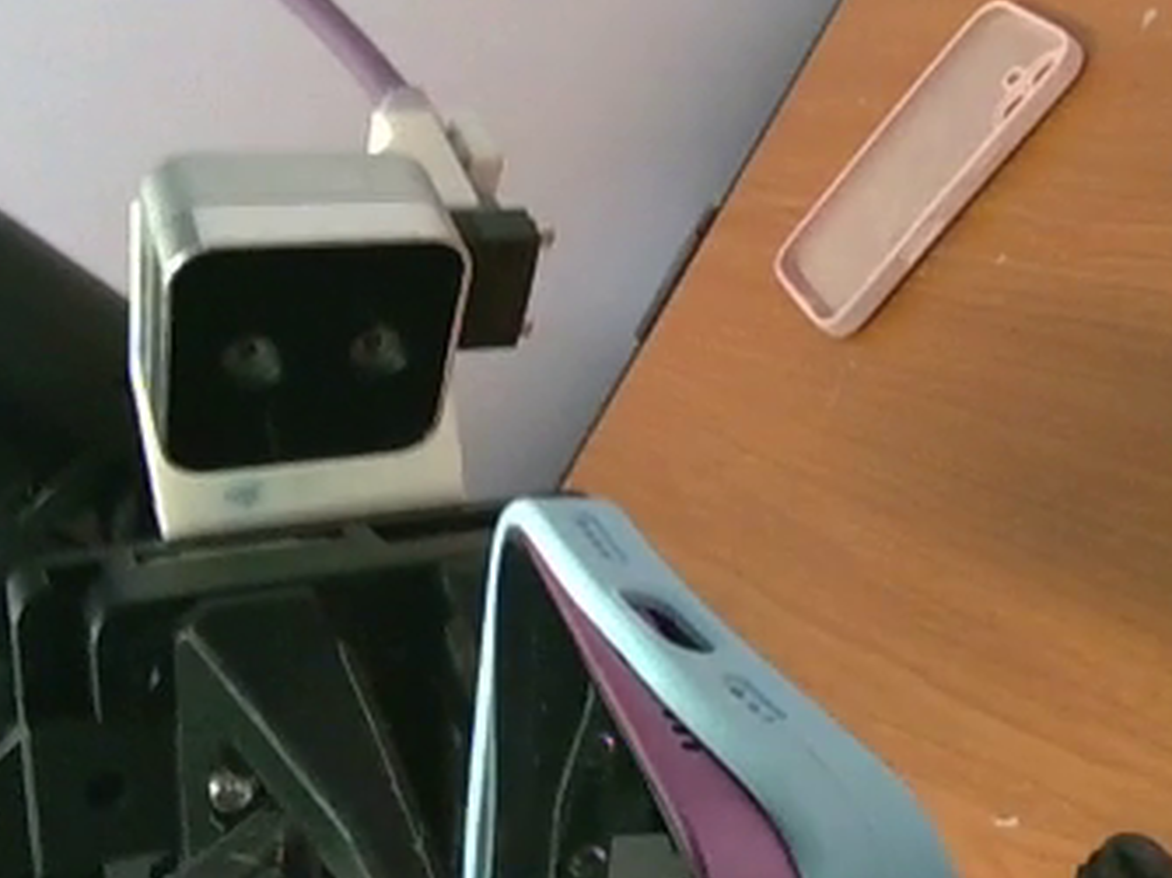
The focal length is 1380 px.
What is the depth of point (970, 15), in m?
0.608
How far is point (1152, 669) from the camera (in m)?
0.384
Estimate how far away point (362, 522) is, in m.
0.221
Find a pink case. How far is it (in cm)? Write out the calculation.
Location: (1009, 64)
Opposite edges: (801, 306), (1045, 22)
Size in pixels = sqrt((1045 - 801)^2 + (306 - 22)^2) = 374 px
Physical size ≈ 15.2 cm
Depth = focal length * physical size / size in pixels = 1380 * 15.2 / 374 = 56.1 cm
